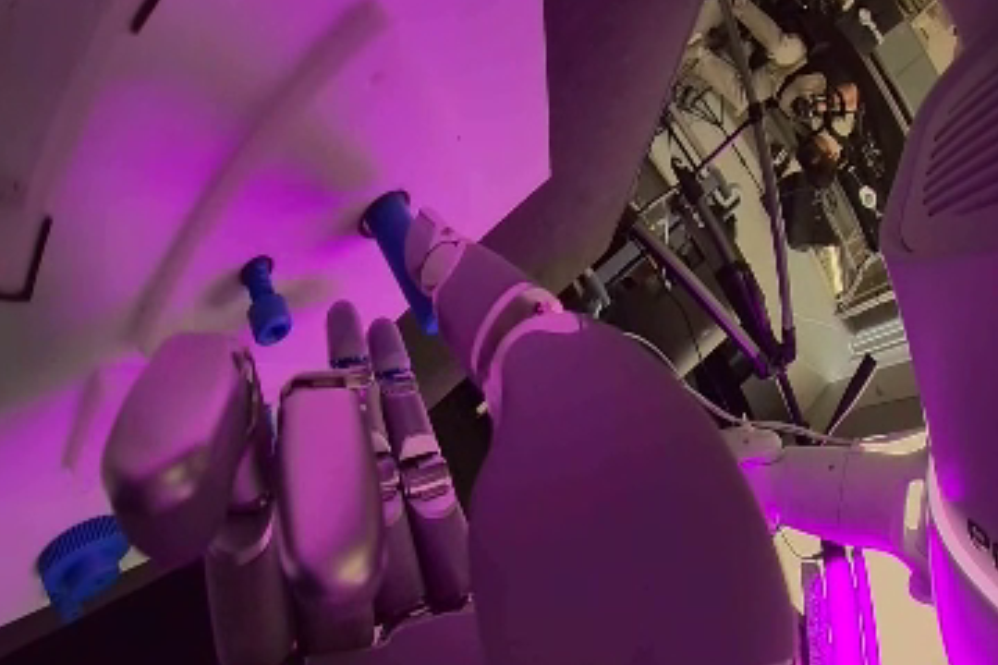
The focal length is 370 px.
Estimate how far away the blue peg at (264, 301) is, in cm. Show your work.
Real size ≈ 2.5 cm
Edges: (251, 261), (278, 343)
Size in pixels = sqrt((278 - 251)^2 + (343 - 261)^2) = 86 px
Distance from the camera = focal length * real size / size in pixels = 370 * 2.5 / 86 = 10.8 cm
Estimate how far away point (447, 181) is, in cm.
15.9
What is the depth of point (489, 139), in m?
0.156
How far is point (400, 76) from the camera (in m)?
0.096
